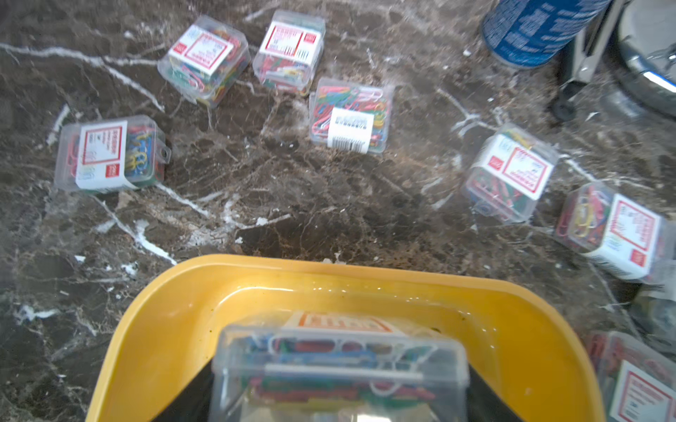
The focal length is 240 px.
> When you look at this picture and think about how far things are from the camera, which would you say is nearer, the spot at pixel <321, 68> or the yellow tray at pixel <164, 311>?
The yellow tray at pixel <164, 311> is closest.
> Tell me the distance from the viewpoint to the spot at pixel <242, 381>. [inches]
2.4 in, roughly.
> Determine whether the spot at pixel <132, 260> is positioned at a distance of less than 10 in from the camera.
yes
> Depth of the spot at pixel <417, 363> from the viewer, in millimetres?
61 mm from the camera.
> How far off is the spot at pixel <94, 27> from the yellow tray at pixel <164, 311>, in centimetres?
Somewhere around 29.9 cm.
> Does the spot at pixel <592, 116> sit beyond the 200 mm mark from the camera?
yes
